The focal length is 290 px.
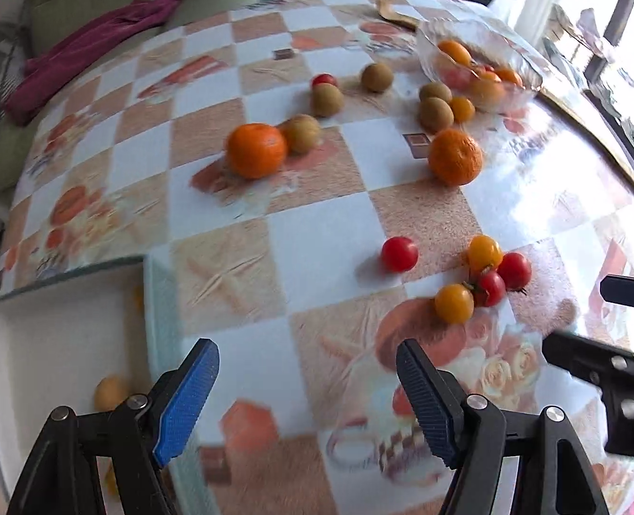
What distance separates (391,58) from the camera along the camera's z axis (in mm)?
240

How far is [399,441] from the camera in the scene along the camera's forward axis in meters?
0.12

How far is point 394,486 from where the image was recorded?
0.12m

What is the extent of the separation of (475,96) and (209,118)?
0.733 ft

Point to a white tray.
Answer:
(44, 345)

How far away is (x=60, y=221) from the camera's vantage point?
185 mm

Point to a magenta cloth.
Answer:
(82, 51)

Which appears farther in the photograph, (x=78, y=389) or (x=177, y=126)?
(x=177, y=126)

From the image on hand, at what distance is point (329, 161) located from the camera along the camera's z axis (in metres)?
0.19

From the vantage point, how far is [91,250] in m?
0.17

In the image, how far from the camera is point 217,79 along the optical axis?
0.772ft

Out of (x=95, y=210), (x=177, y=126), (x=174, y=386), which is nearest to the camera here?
(x=174, y=386)

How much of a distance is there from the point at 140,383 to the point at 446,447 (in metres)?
0.16

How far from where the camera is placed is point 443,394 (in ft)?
0.24

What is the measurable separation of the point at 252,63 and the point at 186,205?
0.17 metres

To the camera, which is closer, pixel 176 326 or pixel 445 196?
pixel 176 326

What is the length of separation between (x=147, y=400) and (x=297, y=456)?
0.09m

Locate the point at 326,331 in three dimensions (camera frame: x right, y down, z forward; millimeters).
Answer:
(5, 38, 149)

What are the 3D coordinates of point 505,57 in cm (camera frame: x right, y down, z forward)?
(20.1, -21.2, 20.6)
